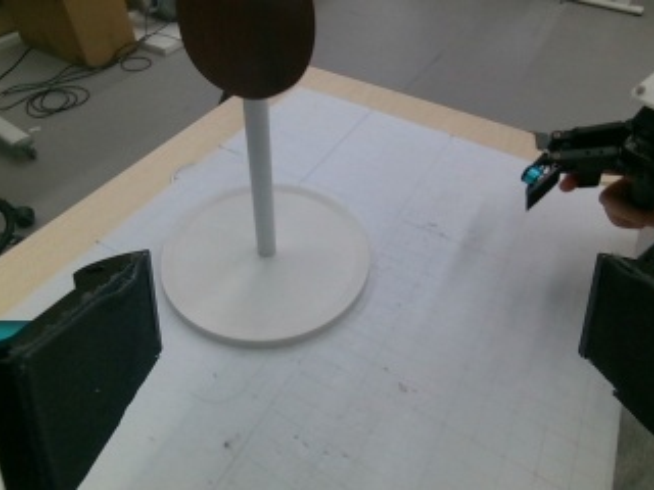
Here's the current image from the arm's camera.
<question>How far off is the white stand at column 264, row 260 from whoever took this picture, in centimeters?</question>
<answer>44.4cm</answer>
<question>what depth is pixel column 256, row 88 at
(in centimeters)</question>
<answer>26.4cm</answer>
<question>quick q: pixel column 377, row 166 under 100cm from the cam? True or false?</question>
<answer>True</answer>
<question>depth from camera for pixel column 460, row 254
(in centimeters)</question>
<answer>47.2cm</answer>
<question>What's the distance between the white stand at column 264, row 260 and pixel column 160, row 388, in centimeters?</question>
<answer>15.2cm</answer>
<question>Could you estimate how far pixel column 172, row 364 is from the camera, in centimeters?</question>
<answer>37.1cm</answer>
